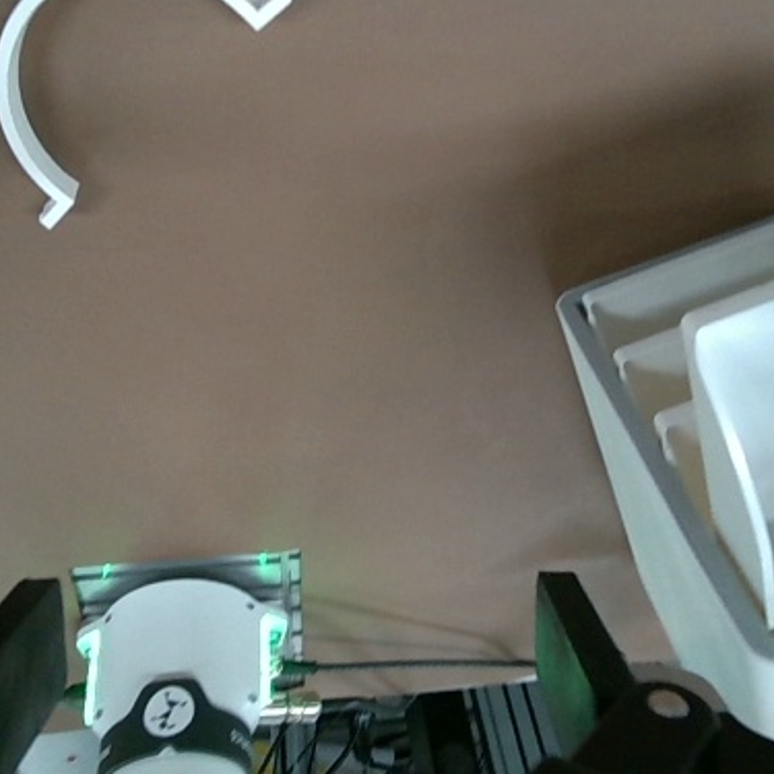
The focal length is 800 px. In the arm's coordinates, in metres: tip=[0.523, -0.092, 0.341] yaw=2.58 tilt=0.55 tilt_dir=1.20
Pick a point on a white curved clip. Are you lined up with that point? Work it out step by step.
White curved clip: at (259, 9)
Going straight down, the gripper lands at: (261, 41)
Offset right in the image: about 0.000 m
Offset up in the image: about 0.024 m
Image right, in the arm's axes = (cos(yaw), sin(yaw)) = (cos(2.58), sin(2.58)) = (-0.846, 0.533)
Image up, in the arm's axes = (-sin(yaw), cos(yaw)) = (-0.533, -0.846)
Move = offset right * image right + offset up * image up = 0.000 * (-0.846, 0.533) + 0.024 * (-0.533, -0.846) = (-0.013, -0.020) m
Goal = tip + move = (0.523, -0.092) + (-0.013, -0.020) = (0.510, -0.112) m
Length of the move = sqrt((-0.013)^2 + (-0.020)^2) = 0.024 m
Lined up (within 0.02 m)? 0.024 >= 0.02, so no
